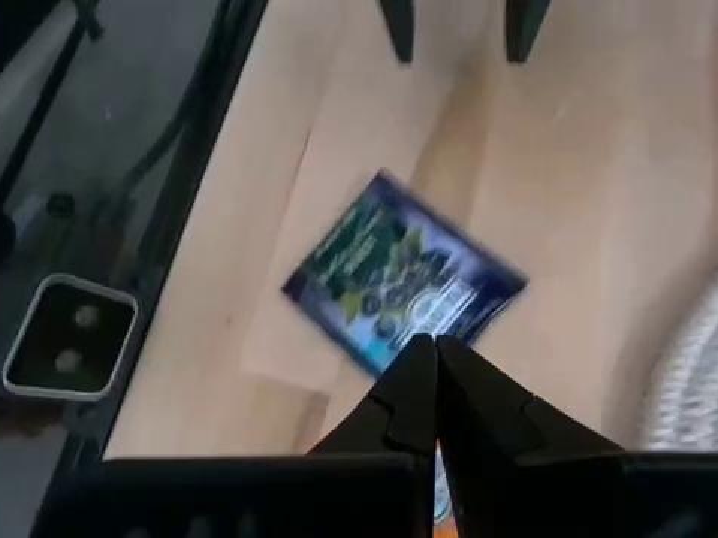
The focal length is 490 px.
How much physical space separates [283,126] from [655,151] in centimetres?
16.2

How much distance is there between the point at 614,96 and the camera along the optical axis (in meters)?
0.19

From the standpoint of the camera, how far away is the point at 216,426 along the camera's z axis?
19.8 cm

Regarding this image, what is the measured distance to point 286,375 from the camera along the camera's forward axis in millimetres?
196

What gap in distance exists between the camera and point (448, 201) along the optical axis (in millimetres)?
196

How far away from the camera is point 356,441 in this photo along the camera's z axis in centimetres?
6.1

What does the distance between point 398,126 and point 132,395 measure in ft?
0.54

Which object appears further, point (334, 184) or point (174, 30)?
point (174, 30)

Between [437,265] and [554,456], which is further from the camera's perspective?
[437,265]

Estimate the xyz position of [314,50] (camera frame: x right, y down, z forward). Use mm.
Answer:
(-22, -110, 245)

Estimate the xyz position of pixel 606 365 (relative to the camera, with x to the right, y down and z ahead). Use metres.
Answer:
(0.083, 0.033, 0.158)

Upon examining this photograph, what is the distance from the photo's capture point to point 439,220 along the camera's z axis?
193 millimetres

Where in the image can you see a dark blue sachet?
[404,289]

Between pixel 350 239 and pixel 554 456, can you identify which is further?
pixel 350 239

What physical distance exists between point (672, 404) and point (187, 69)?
0.893 feet

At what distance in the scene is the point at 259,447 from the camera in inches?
7.47

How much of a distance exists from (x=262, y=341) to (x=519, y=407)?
149 mm

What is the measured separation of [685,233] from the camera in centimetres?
16.2
